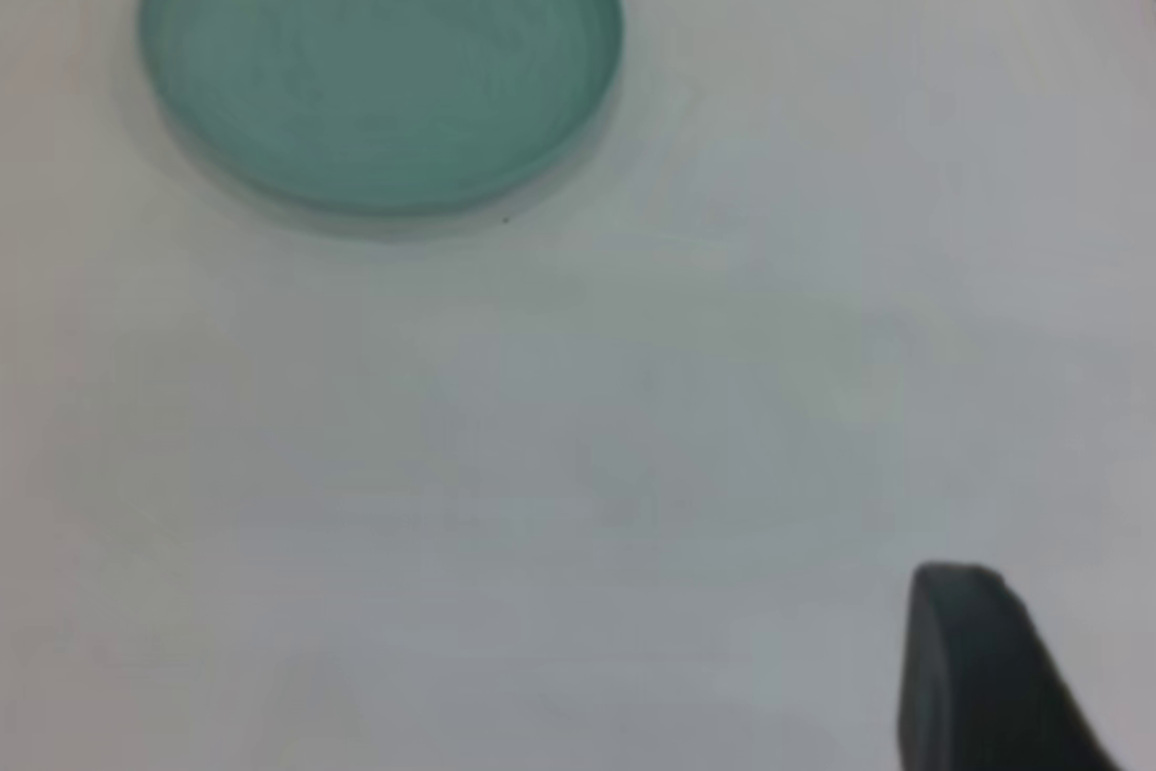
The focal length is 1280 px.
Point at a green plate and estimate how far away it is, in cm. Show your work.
Position in the image: (379, 30)
Edges: (141, 31), (621, 31)
Apparent size = 621 - 141 = 480 px
True size: about 20.5 cm
Distance = focal length * true size / apparent size = 1280 * 20.5 / 480 = 54.7 cm
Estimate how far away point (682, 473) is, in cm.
47.3
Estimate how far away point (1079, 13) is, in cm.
61.2
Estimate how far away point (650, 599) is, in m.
0.447
